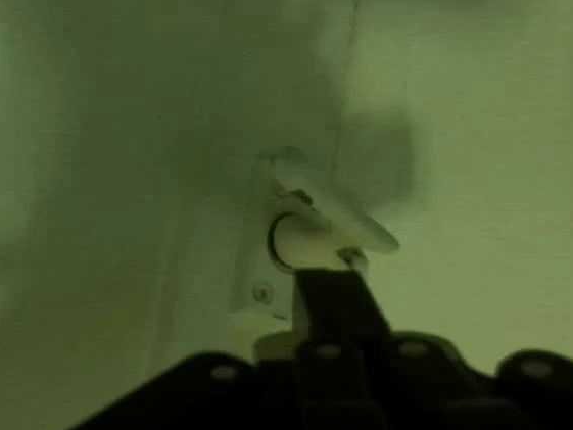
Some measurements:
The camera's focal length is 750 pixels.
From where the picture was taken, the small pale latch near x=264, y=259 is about 21 cm away.
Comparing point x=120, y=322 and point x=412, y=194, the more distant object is point x=412, y=194.
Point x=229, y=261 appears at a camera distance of 21 cm.
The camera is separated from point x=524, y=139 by 28 cm.
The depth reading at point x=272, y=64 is 23 cm.
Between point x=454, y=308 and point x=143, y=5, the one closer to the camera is point x=143, y=5.
